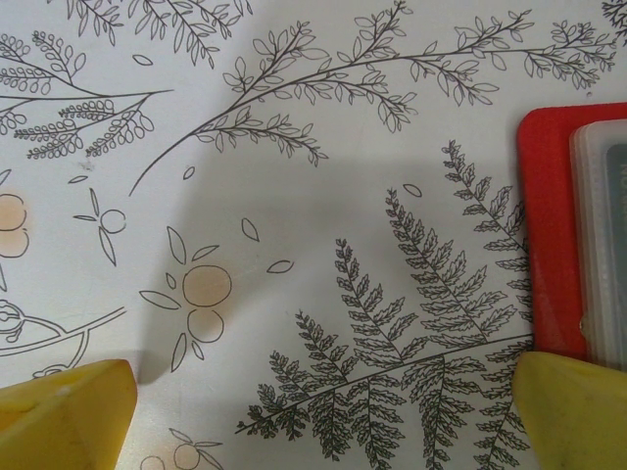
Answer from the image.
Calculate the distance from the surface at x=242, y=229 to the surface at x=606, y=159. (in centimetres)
9.0 centimeters
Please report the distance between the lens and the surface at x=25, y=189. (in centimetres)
10.1 centimeters
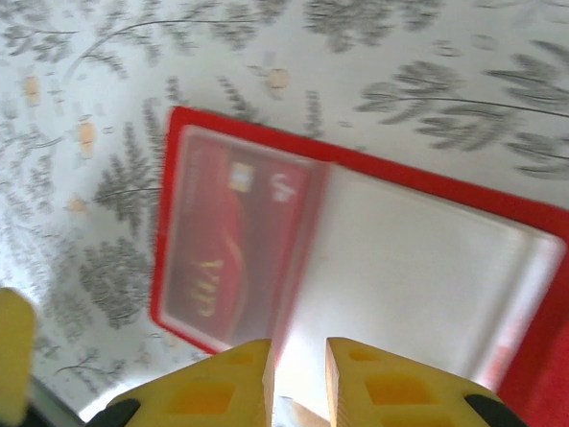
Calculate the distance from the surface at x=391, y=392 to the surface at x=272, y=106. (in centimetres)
11.2 centimeters
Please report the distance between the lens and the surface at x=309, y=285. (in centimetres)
14.4 centimeters
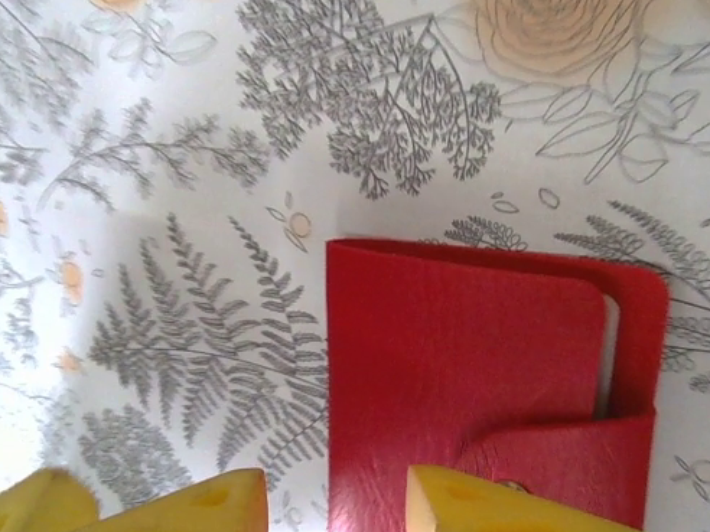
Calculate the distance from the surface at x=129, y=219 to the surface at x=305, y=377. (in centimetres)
9.2 centimeters
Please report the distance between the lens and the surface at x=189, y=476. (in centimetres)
22.4 centimeters
